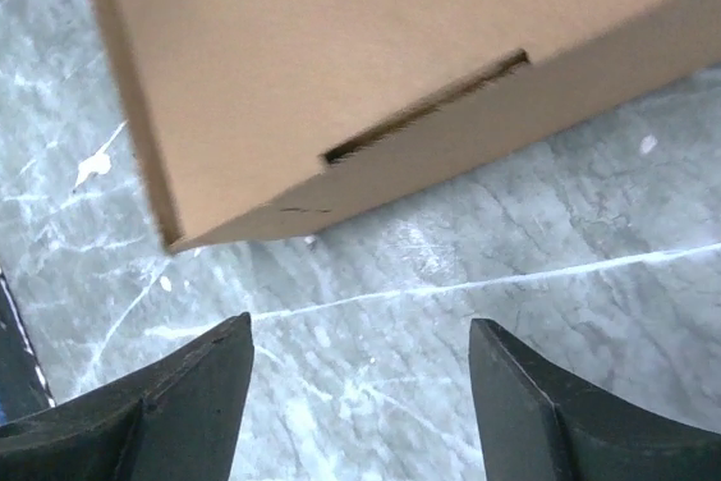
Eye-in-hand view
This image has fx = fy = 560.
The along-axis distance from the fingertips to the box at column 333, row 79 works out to 50 mm.
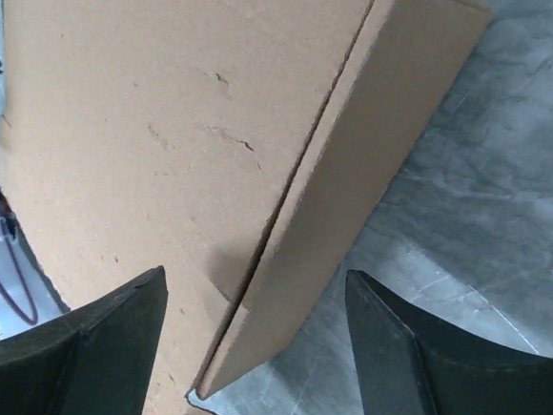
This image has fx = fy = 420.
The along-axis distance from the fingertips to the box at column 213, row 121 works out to 35 mm.
